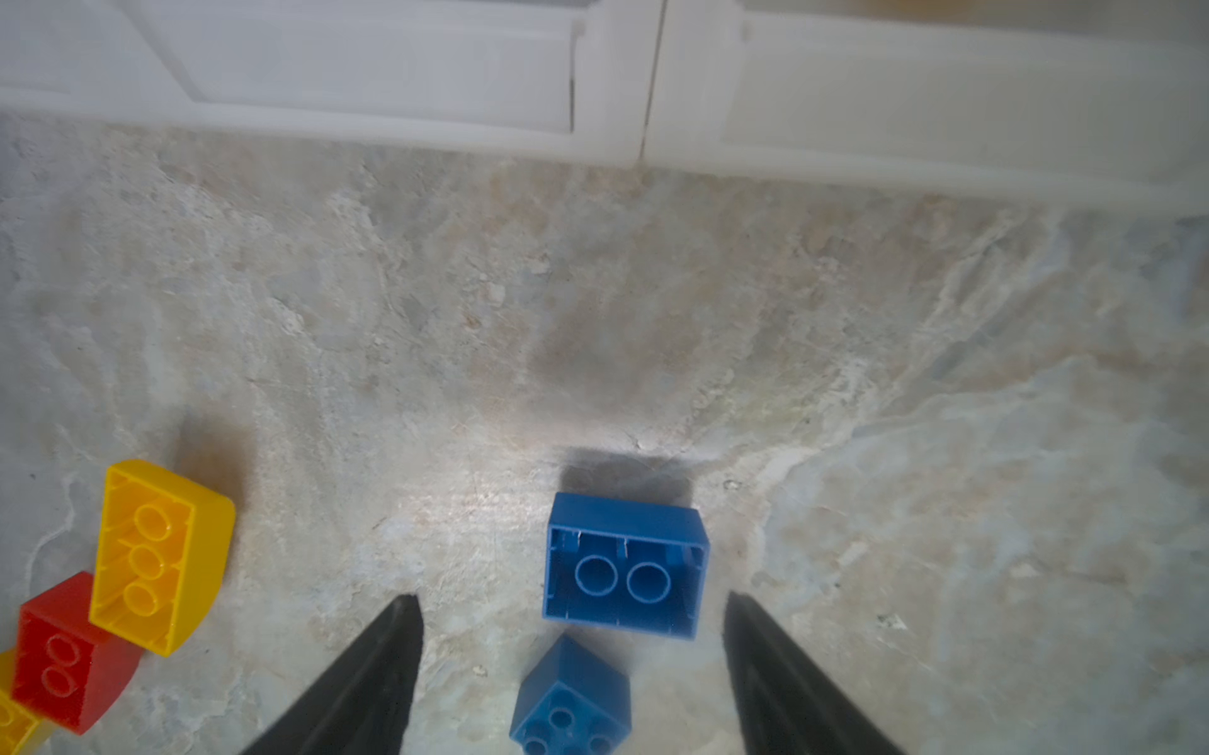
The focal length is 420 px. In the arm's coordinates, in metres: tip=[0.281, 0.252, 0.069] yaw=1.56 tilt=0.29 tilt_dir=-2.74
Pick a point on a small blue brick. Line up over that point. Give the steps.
Small blue brick: pixel (627, 557)
Spot straight below the gripper: (583, 529)
Error right in the image ≈ 0.014 m
Error up in the image ≈ -0.009 m
Image right, in the arm's axes = (cos(yaw), sin(yaw)) = (cos(1.56), sin(1.56)) = (0.011, 1.000)
Image up, in the arm's axes = (-sin(yaw), cos(yaw)) = (-1.000, 0.011)
Move = error right × image right + error up × image up = 0.014 × (0.011, 1.000) + (-0.009) × (-1.000, 0.011) = (0.009, 0.014) m
New position = tip + move = (0.281, 0.252) + (0.009, 0.014) = (0.290, 0.266) m
Length of the move = √(0.009² + 0.014²) = 0.017 m
Already lined up (within 0.02 m)? 0.017 < 0.02, so yes
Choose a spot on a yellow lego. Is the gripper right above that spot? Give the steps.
Yellow lego: pixel (165, 520)
Spot straight below the gripper: (583, 529)
Error right in the image ≈ -0.143 m
Error up in the image ≈ -0.006 m (measured in the arm's xy plane; from this camera angle, the point appears above the landing spot)
Image right, in the arm's axes = (cos(yaw), sin(yaw)) = (cos(1.56), sin(1.56)) = (0.011, 1.000)
Image up, in the arm's axes = (-sin(yaw), cos(yaw)) = (-1.000, 0.011)
Move = error right × image right + error up × image up = -0.143 × (0.011, 1.000) + (-0.006) × (-1.000, 0.011) = (0.004, -0.143) m
New position = tip + move = (0.281, 0.252) + (0.004, -0.143) = (0.285, 0.109) m
Length of the move = √(0.004² + (-0.143)²) = 0.143 m
Lined up (within 0.02 m)? 0.143 ≥ 0.02, so no
